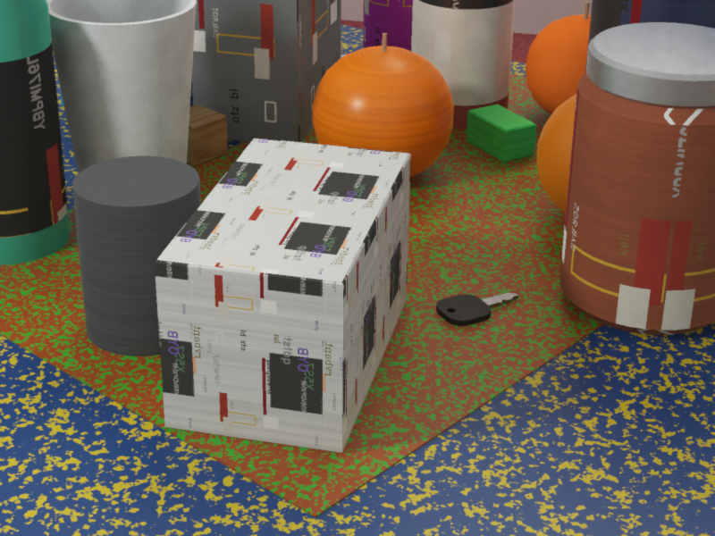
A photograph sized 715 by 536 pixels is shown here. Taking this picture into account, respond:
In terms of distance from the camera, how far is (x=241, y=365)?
524 millimetres

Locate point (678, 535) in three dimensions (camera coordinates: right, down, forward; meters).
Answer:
(0.115, 0.096, 0.491)

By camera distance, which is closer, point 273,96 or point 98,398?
point 98,398

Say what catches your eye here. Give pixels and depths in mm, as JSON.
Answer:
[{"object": "box", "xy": [284, 293], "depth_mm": 505}, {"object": "block", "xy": [500, 133], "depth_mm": 784}]

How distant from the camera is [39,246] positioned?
26.50 inches

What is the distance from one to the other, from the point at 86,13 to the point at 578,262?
0.289m

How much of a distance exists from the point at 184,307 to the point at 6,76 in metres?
0.179

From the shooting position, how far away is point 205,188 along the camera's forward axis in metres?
0.752

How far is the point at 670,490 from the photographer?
515 mm

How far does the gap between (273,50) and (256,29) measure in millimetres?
15

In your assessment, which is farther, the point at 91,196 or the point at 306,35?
the point at 306,35

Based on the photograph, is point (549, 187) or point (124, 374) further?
point (549, 187)

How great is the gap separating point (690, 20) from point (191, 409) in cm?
34.5

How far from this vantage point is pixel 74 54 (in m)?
0.665

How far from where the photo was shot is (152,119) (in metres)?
0.683

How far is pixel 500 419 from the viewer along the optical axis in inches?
21.89

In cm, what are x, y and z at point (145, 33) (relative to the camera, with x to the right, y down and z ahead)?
(-10.2, -11.3, 65.7)

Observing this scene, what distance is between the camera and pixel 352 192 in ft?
1.863
